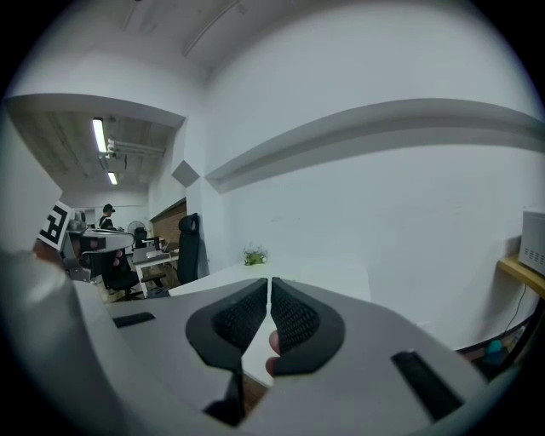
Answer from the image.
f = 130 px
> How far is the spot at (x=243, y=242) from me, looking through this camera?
about 101.0cm
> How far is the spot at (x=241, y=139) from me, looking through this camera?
about 74.7cm
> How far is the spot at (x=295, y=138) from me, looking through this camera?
about 63.6cm
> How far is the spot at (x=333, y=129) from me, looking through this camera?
about 54.8cm
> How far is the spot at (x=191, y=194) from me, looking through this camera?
about 116.2cm
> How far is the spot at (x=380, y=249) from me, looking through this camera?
about 49.7cm
